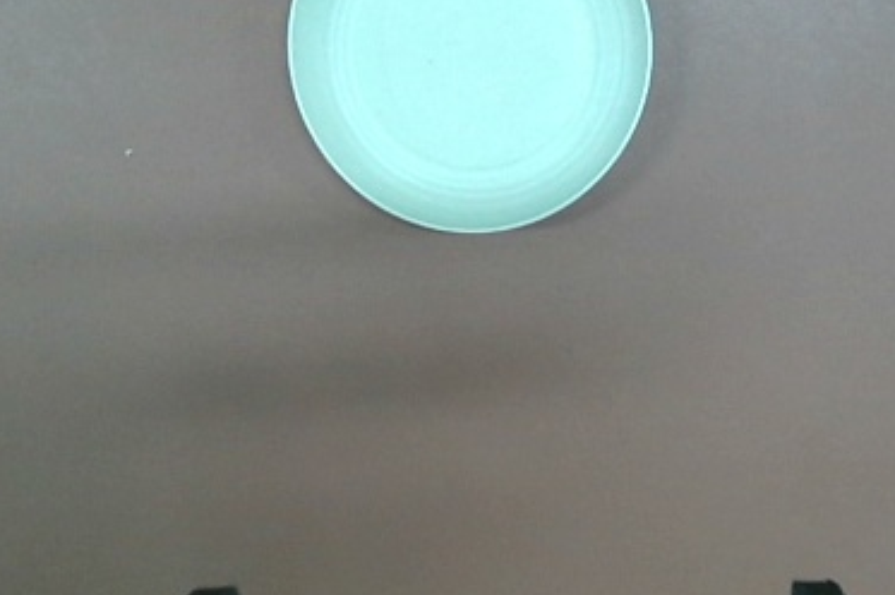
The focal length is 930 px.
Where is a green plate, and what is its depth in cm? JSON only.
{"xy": [469, 8], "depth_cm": 58.4}
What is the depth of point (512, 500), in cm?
65.4
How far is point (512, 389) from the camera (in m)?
0.637
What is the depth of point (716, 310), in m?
0.621
